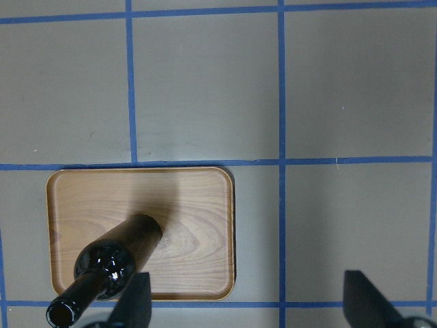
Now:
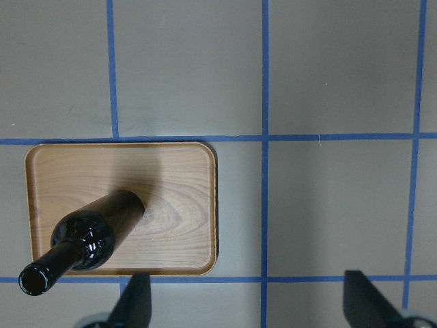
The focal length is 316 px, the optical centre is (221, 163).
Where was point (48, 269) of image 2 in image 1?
[74, 302]
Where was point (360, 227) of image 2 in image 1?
[380, 251]
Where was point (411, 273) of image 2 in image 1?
[433, 299]
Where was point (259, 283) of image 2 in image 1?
[277, 309]
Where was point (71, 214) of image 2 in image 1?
[93, 243]
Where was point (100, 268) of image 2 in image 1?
hidden
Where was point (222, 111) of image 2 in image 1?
[239, 135]
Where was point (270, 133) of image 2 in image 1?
[287, 157]
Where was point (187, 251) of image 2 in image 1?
[205, 276]
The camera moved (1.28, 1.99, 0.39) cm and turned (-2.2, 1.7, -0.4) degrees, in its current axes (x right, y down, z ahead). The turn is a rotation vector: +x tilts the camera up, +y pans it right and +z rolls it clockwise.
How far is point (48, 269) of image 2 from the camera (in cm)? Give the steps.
In image 1: (74, 302)
Lens distortion: small
Corrected for the turn = (74, 302) rotated by (2.2, -1.7, 0.4) degrees = (64, 289)
Disparity in y = 289 - 269 = 20 px
Pixels from centre = 289 - 163 = 126 px
Depth = (focal length * move down - pixels from centre * move ahead) / disparity = (316 * 1.99 - 126 * 0.39) / 20 = (628.84 - 49.14) / 20 = 579.7 / 20 = 29.0 cm
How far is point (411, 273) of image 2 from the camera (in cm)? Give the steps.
In image 1: (433, 299)
Lens distortion: small
Corrected for the turn = (433, 299) rotated by (2.2, -1.7, 0.4) degrees = (416, 284)
Disparity in y = 284 - 273 = 11 px
Pixels from centre = 284 - 163 = 121 px
Depth = (focal length * move down - pixels from centre * move ahead) / disparity = (316 * 1.99 - 121 * 0.39) / 11 = (628.84 - 47.19) / 11 = 581.65 / 11 = 52.9 cm
